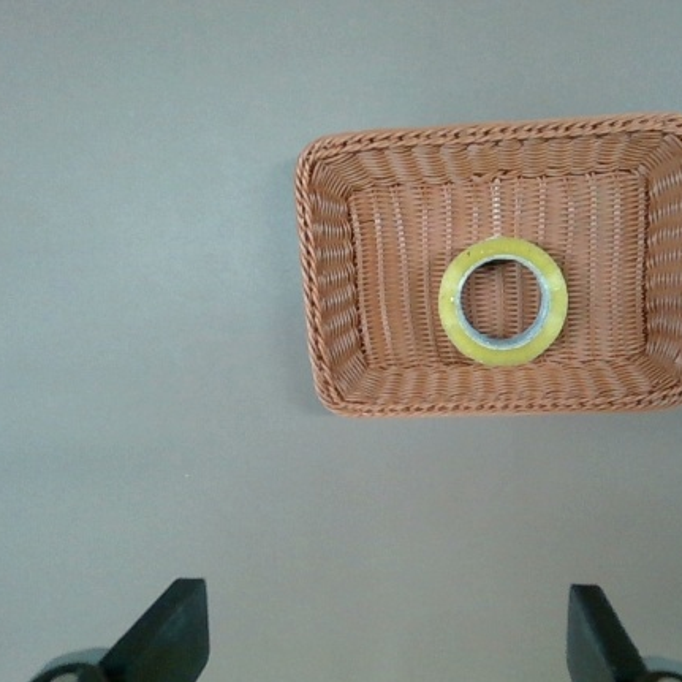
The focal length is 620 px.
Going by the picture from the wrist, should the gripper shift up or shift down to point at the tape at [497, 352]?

Up.

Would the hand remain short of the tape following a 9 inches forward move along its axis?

Yep.

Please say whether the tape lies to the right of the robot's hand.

Yep.

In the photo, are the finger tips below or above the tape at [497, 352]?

Below.

